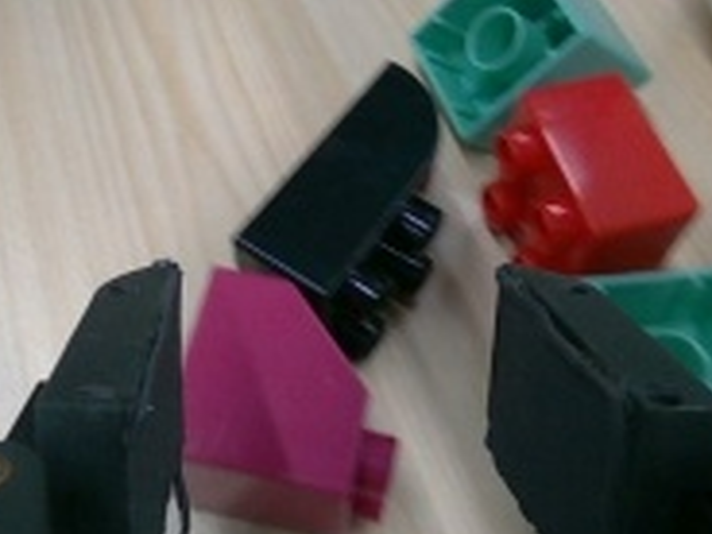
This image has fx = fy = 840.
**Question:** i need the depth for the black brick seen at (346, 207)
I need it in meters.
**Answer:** The camera is 0.139 m from the black brick seen at (346, 207).

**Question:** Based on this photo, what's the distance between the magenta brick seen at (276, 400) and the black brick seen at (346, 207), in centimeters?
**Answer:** approx 3.5 cm

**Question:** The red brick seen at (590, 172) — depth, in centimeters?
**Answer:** Somewhere near 14.4 cm.

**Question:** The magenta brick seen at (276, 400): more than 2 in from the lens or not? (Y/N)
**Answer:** Y

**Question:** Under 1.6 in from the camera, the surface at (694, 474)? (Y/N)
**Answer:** N

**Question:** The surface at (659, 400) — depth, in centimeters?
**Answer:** Maybe 7.3 cm.

